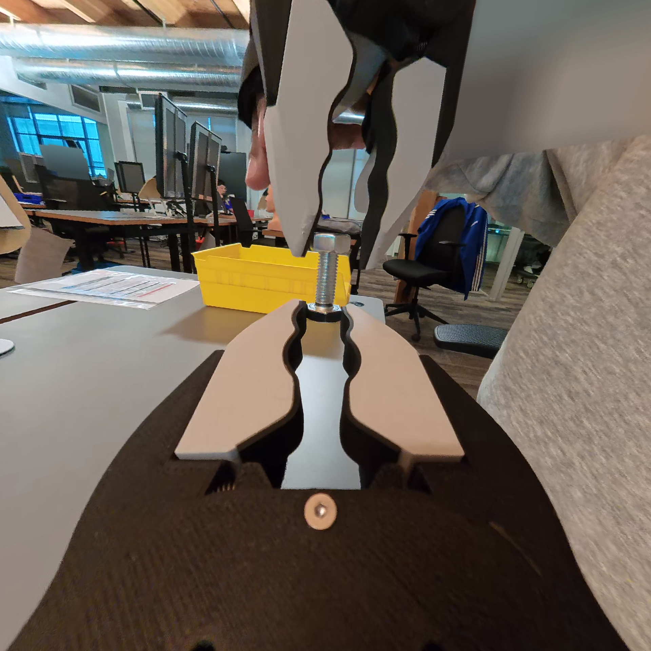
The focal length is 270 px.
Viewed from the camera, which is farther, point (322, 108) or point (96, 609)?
point (322, 108)

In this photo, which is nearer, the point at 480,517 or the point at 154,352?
the point at 480,517

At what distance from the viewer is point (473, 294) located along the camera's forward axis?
3927 millimetres

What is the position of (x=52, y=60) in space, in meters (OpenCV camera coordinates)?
(-4.657, -4.530, 4.663)

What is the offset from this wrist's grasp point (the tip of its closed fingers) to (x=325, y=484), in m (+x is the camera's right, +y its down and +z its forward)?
(0.001, 0.135, 0.073)

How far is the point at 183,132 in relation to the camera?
3.552ft

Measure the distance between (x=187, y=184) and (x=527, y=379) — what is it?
1.28 metres

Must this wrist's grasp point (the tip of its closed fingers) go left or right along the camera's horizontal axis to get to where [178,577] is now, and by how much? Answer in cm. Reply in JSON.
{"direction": "left", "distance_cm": 2.1}

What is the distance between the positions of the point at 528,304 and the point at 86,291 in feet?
2.46

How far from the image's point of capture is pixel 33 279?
6.631 feet

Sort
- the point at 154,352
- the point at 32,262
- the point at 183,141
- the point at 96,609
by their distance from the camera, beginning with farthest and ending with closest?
the point at 32,262 > the point at 183,141 > the point at 154,352 > the point at 96,609

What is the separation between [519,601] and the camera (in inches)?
1.58

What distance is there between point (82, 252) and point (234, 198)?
70.79 inches

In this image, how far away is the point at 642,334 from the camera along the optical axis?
159 millimetres

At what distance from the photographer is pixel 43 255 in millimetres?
2075

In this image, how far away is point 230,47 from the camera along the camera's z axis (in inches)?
146.68

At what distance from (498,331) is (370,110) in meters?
0.42

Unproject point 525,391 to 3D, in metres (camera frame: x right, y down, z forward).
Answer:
(0.150, 0.050, 0.205)

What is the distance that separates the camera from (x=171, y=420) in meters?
0.07

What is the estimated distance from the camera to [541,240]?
317mm

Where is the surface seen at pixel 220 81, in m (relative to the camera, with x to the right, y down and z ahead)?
(-1.727, -3.996, 4.481)

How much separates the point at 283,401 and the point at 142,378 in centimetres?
31.8

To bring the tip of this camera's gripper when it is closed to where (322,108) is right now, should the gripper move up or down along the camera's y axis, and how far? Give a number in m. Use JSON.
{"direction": "up", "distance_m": 0.076}

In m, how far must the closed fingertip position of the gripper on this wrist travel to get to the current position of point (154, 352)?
0.33

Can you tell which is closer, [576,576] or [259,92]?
[576,576]

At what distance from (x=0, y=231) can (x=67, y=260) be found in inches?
180.31

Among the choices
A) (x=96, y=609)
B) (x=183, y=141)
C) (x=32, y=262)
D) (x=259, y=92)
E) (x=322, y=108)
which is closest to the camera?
(x=96, y=609)
